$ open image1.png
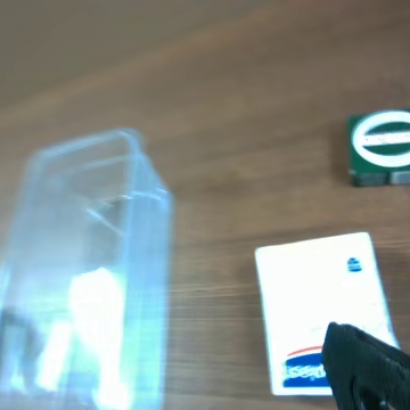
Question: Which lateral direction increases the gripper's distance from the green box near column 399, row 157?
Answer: left

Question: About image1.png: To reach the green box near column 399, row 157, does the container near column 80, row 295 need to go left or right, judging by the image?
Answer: right

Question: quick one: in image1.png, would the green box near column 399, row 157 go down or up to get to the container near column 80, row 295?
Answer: down

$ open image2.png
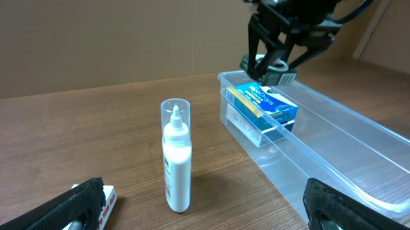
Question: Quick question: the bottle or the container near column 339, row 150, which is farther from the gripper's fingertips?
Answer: the container

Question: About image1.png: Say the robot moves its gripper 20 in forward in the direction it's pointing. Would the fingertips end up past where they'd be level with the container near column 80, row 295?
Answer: yes

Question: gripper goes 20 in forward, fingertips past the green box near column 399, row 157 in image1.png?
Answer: yes

